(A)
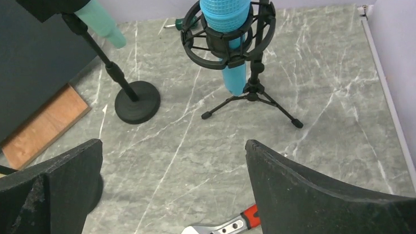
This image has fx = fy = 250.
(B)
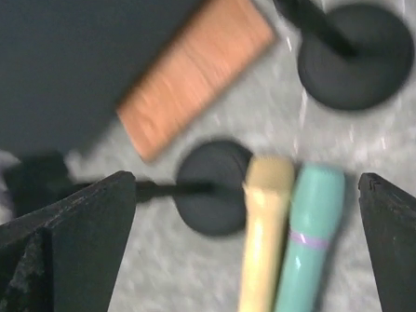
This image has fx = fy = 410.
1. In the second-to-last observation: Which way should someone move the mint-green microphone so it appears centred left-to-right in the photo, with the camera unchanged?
right
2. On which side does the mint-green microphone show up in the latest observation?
right
